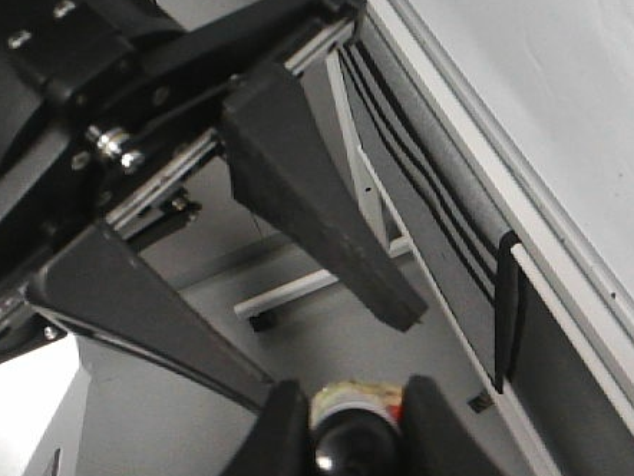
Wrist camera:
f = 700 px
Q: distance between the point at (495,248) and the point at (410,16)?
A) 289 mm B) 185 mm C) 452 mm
B
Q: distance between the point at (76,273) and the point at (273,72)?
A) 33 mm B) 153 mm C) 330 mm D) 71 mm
D
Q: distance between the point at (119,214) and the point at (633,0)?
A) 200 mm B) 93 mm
A
